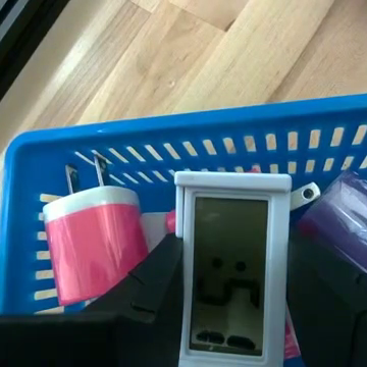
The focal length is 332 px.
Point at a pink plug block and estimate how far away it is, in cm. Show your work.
Location: (94, 245)
Edges: (49, 253), (144, 233)
Size in pixels = sqrt((144 - 49)^2 + (253 - 233)^2) = 97 px
Physical size: about 3.1 cm
Distance = focal length * physical size / size in pixels = 332 * 3.1 / 97 = 10.6 cm
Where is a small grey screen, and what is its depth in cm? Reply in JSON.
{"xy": [230, 259], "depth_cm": 9.2}
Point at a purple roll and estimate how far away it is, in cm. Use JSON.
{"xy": [366, 226], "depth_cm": 11.1}
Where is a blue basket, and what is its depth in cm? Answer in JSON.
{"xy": [265, 134], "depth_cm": 10.2}
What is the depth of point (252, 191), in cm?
9.1
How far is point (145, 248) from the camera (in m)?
0.114
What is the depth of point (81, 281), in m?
0.105
